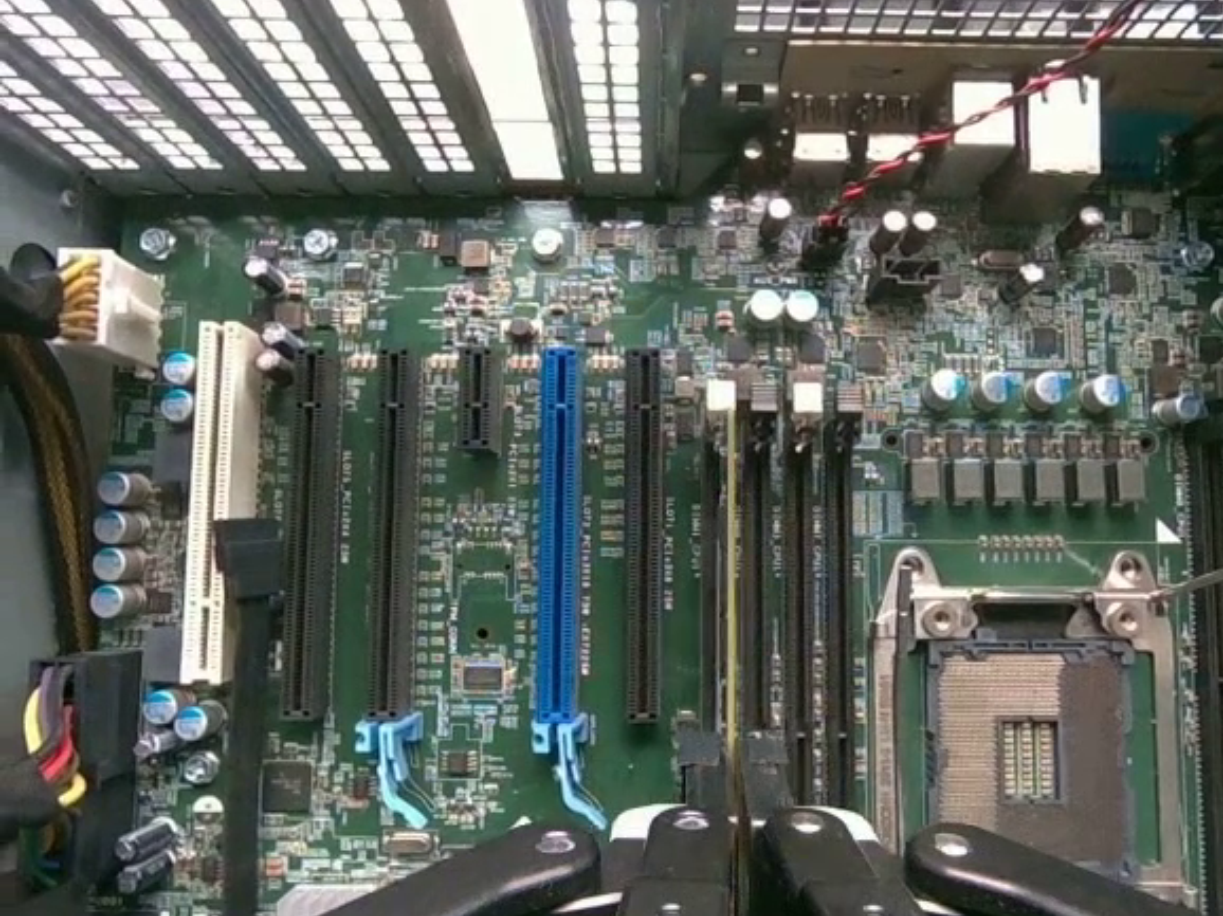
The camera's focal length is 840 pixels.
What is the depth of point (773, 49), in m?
0.187
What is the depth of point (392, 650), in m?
0.198
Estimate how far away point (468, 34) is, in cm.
15.2
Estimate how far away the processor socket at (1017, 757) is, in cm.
21.4
